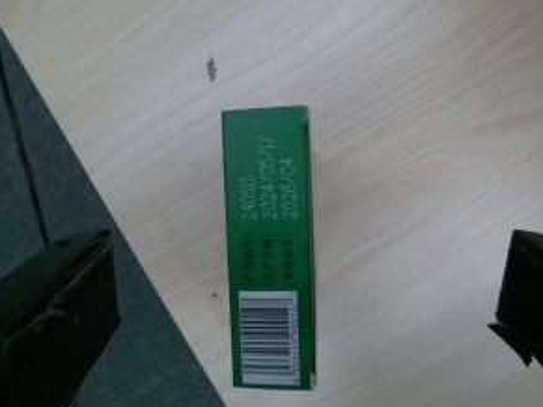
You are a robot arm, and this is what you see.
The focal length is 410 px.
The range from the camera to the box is 12.4 centimeters.
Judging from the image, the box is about 8.9 centimeters long.
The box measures 2.7 centimeters across.
